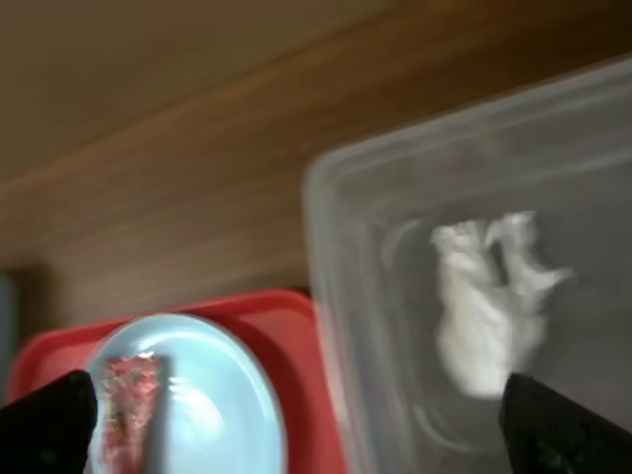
Question: How far from the spot at pixel x=38, y=210 is the spot at pixel x=427, y=102? Report lengths in centimeters.
Answer: Close to 37.5 cm.

Question: Which has the lower depth value, the spot at pixel x=38, y=210 or the spot at pixel x=44, y=70?
Answer: It looks like the spot at pixel x=44, y=70 is nearer.

Question: Please compute the straight-line distance between the spot at pixel x=536, y=217 and the spot at pixel x=92, y=45. Report lengths in centimeters.
Answer: About 33.2 cm apart.

Question: From where the camera sits, does the spot at pixel x=427, y=102 lie nearer than the spot at pixel x=536, y=217?
Answer: No.

Question: The spot at pixel x=92, y=45 or the spot at pixel x=13, y=166, farther from camera?
Answer: Probably the spot at pixel x=13, y=166.

Question: Give me the depth of the spot at pixel x=294, y=387. Report lengths in centimeters.
Answer: 29.6 cm from the camera.

